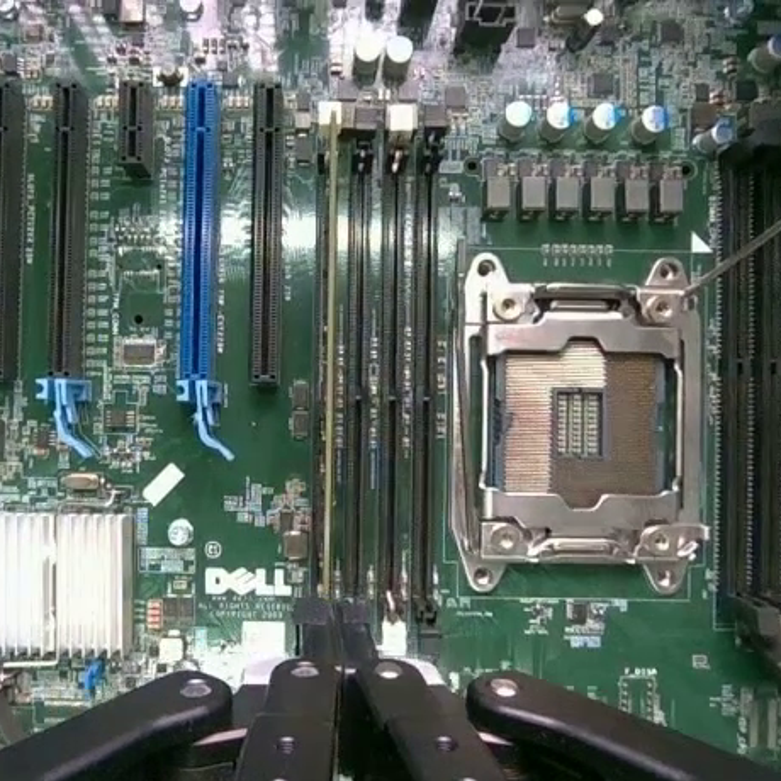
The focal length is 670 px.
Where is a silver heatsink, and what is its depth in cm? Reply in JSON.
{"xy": [55, 573], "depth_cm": 19.9}
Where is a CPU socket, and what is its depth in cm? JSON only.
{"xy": [576, 381], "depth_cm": 20.3}
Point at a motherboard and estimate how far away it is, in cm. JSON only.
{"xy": [333, 318], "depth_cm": 20.4}
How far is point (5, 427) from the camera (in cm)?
20.7
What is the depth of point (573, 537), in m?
0.199
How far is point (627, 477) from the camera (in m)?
0.201
